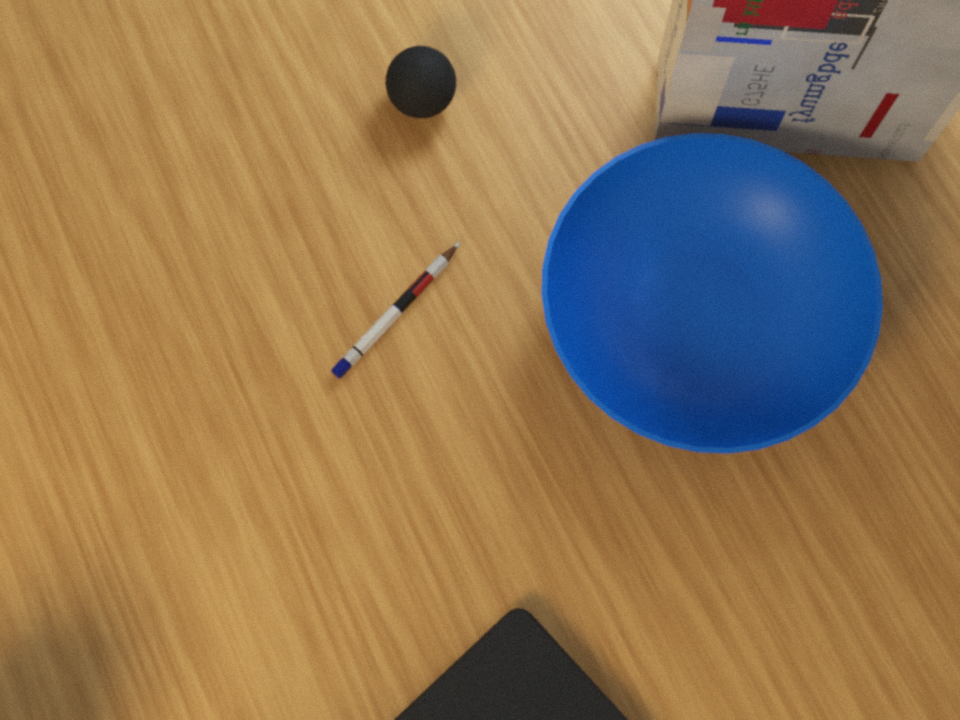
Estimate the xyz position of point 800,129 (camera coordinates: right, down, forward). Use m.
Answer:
(0.186, -0.134, 0.681)

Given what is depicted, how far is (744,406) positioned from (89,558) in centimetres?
37.3

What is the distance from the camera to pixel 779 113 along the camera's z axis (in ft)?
2.184

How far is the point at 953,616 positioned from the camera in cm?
63.1

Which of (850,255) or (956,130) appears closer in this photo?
(850,255)

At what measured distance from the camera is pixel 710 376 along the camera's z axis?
0.667 metres

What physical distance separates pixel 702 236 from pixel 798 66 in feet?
0.380

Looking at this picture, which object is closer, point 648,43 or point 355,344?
point 355,344

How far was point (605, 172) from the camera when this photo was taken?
25.86 inches

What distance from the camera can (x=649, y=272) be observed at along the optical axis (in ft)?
2.249

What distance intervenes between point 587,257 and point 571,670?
0.229 metres

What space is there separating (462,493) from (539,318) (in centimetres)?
11.2

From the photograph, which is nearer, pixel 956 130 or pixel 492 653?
pixel 492 653

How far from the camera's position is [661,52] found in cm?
70.8

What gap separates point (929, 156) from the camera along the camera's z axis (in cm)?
70.8

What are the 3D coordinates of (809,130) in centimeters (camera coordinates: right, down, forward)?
(19.1, -13.3, 68.1)

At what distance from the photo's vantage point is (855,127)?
673 millimetres

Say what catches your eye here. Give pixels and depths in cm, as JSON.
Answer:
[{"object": "ball", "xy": [420, 82], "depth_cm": 68.2}]
